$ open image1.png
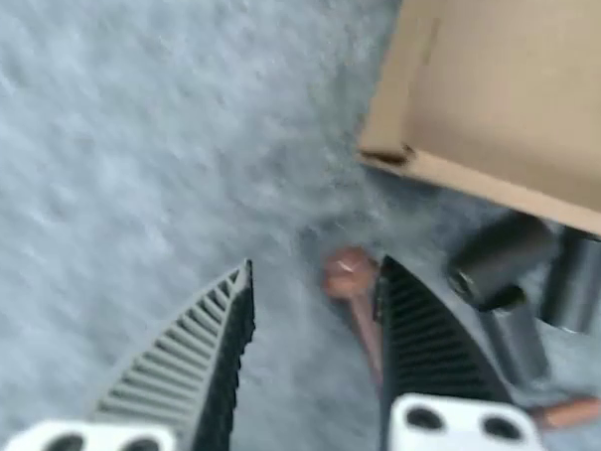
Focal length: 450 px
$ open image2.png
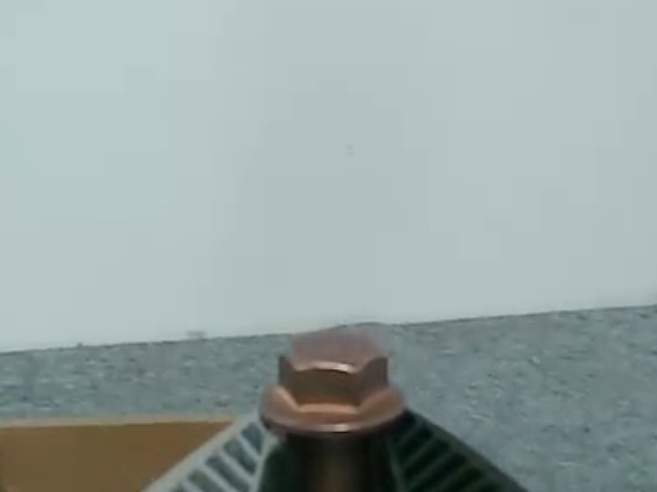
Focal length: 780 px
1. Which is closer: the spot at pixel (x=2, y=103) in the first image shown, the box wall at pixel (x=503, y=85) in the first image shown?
The spot at pixel (x=2, y=103) in the first image shown
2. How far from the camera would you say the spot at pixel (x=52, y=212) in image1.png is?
Roughly 5.5 inches
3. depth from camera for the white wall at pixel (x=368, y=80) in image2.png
Roughly 22.4 inches
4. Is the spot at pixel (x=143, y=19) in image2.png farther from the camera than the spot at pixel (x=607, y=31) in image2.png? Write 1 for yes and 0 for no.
0
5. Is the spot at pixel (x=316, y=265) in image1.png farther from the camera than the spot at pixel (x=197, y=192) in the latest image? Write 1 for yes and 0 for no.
0
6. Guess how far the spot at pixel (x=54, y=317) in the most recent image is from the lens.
Roughly 22.1 inches
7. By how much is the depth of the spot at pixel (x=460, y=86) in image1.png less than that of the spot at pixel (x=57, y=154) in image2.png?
14.3 inches
